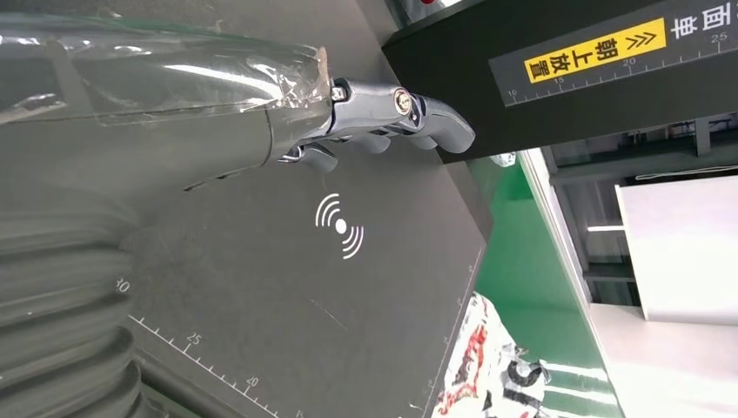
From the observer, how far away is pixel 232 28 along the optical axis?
0.228 m
